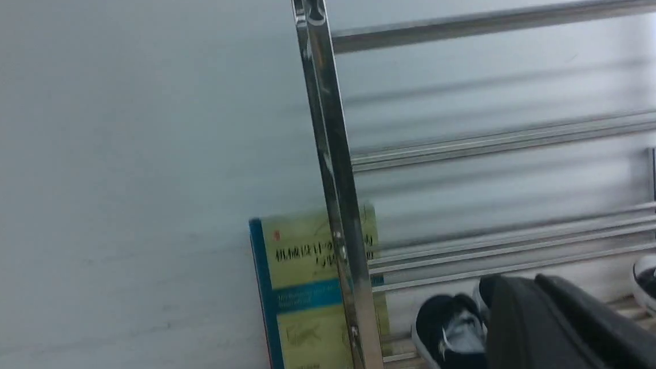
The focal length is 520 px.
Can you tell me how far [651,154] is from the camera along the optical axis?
0.821 meters

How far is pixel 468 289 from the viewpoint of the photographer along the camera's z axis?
78.6 cm

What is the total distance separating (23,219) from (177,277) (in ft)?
0.778

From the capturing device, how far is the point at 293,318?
795mm

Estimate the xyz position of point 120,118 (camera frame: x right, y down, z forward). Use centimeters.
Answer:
(-29.9, -9.5, 74.9)

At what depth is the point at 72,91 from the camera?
74.0 cm

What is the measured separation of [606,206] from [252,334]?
0.605 m

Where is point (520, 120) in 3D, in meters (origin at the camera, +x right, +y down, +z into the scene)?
(0.289, -0.096, 0.781)

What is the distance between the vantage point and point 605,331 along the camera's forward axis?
0.092 meters

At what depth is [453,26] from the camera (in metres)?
0.601

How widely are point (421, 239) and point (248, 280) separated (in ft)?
0.907

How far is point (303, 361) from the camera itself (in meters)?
0.805

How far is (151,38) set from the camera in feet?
2.410

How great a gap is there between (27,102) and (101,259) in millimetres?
248
